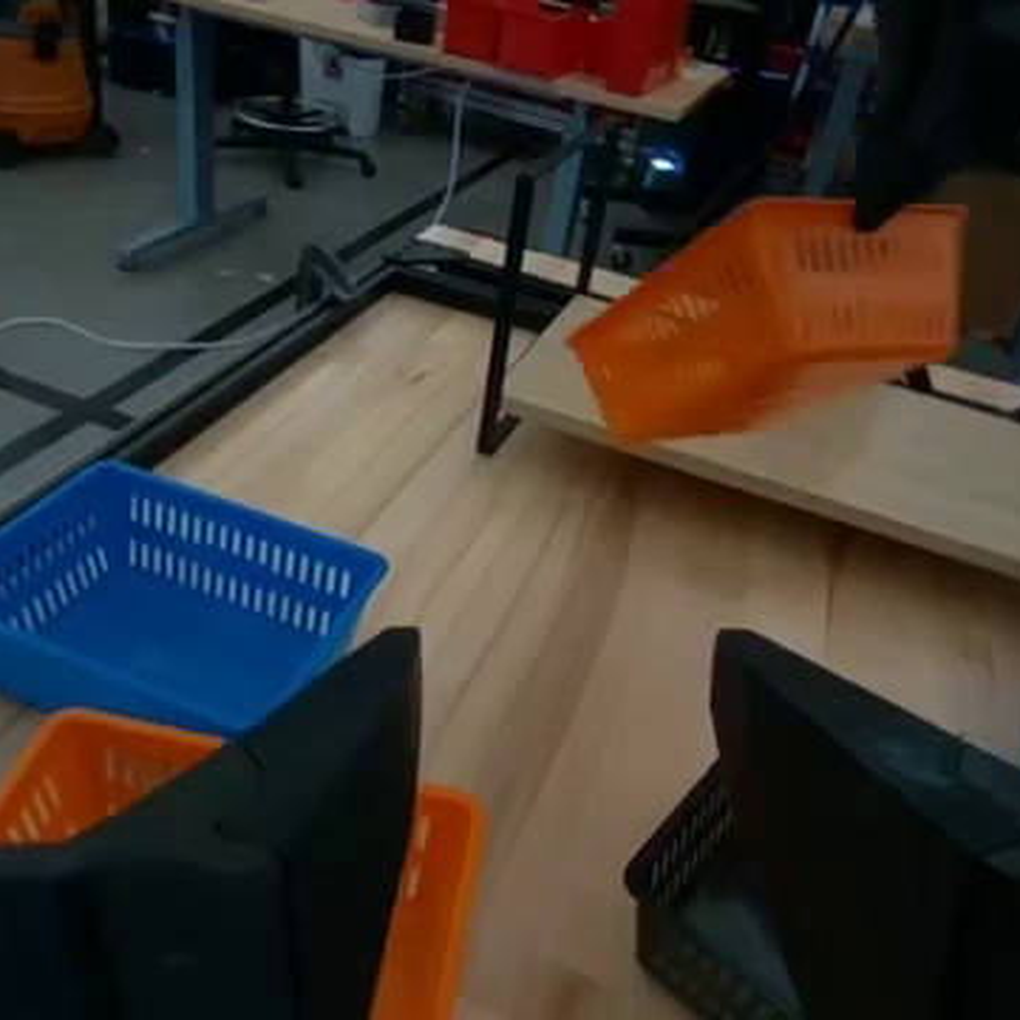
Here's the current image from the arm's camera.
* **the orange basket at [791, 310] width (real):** 8.0 centimeters.
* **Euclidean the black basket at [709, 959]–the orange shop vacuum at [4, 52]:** 385.9 centimeters.
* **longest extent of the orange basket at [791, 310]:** 17.1 centimeters.
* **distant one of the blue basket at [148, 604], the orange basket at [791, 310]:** The blue basket.
